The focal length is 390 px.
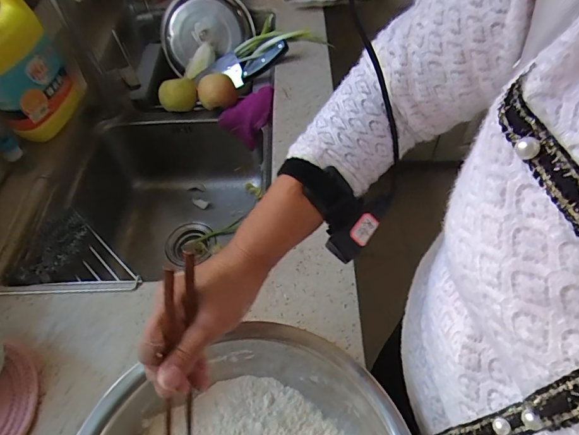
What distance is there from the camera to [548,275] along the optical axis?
0.171 m

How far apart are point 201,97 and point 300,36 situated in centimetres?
28.6

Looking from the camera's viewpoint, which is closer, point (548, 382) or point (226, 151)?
point (548, 382)

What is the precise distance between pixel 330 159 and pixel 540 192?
191mm

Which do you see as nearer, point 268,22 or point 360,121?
point 360,121

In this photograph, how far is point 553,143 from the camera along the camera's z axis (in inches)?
6.45

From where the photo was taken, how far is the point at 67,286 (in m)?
0.571

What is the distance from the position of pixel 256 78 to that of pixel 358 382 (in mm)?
730

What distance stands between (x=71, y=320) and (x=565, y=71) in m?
0.595

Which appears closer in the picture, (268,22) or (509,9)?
(509,9)

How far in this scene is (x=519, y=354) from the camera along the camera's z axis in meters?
0.184

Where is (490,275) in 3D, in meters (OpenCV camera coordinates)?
(0.098, 0.029, 0.192)

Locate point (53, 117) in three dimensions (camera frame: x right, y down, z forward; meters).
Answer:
(-0.457, -0.194, 0.762)

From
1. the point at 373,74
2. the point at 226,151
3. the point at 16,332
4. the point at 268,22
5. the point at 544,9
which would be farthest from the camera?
the point at 268,22

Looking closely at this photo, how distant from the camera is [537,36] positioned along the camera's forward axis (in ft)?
0.651

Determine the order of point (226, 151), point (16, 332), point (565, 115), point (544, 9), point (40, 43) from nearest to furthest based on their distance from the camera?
point (565, 115) → point (544, 9) → point (16, 332) → point (40, 43) → point (226, 151)

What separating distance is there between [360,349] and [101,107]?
75.1cm

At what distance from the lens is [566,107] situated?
0.164m

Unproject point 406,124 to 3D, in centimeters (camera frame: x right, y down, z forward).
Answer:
(10.7, -8.5, 36.0)

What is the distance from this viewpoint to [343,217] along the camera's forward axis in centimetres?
36.3

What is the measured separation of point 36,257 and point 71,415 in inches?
10.12

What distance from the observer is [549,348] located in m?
0.171

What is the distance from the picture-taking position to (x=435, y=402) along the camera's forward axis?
346 millimetres
